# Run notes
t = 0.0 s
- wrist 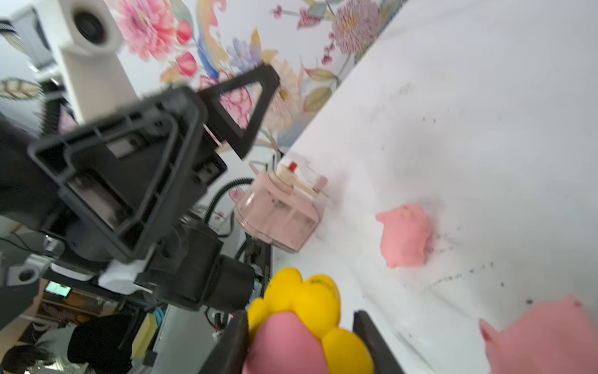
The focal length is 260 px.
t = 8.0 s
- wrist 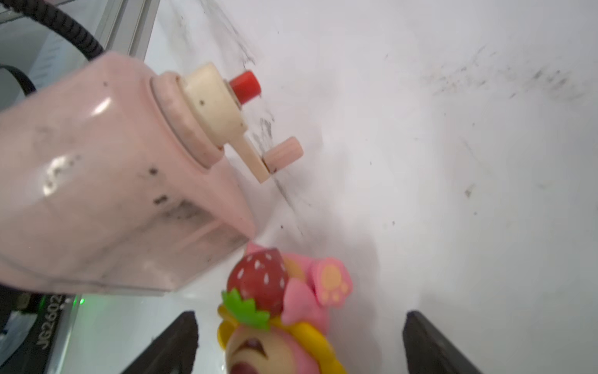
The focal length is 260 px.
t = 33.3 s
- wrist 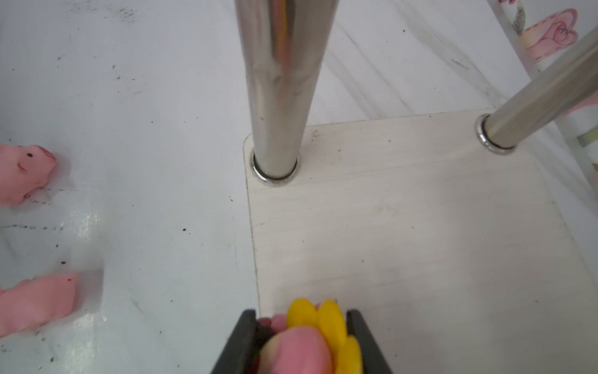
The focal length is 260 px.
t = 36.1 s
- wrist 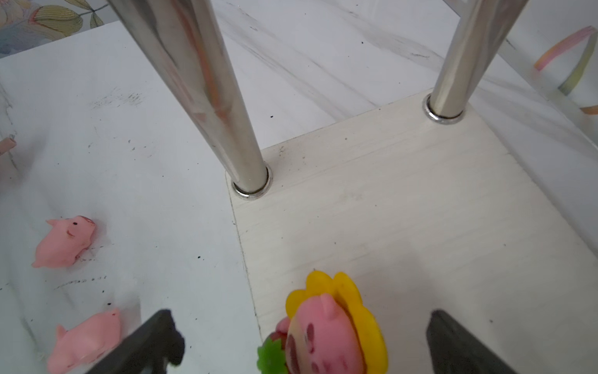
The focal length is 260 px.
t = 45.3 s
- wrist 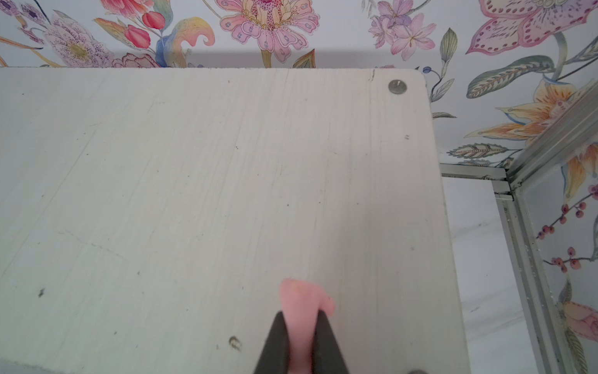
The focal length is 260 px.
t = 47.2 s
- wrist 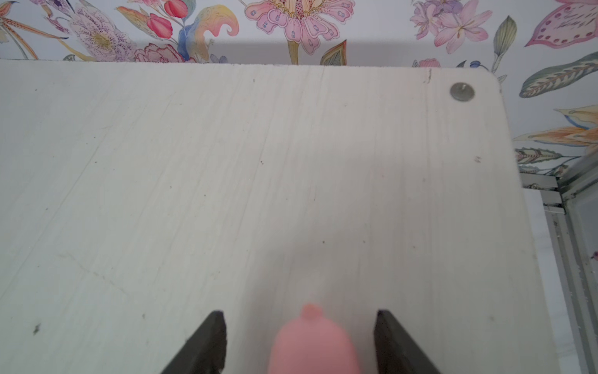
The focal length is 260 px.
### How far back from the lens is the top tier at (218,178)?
About 14.3 centimeters

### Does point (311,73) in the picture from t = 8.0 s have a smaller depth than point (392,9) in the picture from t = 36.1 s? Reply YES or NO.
YES

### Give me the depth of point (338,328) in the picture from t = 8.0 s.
About 11.5 centimeters

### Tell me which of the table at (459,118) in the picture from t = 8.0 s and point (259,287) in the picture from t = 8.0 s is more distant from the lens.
The table at (459,118) in the picture from t = 8.0 s

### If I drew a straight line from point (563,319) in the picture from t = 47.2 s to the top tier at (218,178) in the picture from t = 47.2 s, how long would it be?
About 51.0 centimeters

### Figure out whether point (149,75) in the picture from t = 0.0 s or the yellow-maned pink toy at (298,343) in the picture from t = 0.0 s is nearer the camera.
The yellow-maned pink toy at (298,343) in the picture from t = 0.0 s

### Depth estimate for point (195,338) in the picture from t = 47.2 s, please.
About 7.9 centimeters

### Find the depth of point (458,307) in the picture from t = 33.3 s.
About 14.5 centimeters

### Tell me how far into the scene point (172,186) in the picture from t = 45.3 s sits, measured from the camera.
About 16.2 centimeters

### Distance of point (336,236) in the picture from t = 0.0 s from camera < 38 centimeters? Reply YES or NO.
YES

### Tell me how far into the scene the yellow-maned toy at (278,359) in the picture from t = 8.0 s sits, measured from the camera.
About 8.3 centimeters

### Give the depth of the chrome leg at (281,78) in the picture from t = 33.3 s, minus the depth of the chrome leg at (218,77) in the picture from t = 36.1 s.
-2.3 centimeters

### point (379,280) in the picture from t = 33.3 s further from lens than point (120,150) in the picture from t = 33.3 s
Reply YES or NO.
NO

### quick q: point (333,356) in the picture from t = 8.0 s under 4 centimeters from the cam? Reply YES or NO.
NO

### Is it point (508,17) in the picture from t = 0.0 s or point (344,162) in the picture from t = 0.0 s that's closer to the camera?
Point (508,17) in the picture from t = 0.0 s

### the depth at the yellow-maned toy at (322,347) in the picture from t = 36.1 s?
About 10.0 centimeters

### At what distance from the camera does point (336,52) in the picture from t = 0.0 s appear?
About 49.3 centimeters

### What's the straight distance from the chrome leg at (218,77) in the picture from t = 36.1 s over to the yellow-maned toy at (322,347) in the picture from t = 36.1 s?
About 10.6 centimeters

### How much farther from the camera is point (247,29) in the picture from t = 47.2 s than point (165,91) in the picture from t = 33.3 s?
14.4 centimeters

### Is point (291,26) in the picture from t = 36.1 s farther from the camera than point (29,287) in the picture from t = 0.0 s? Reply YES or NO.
NO

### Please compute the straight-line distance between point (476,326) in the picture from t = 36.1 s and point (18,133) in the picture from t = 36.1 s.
About 50.4 centimeters

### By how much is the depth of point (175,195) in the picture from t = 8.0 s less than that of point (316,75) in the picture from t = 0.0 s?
44.0 centimeters

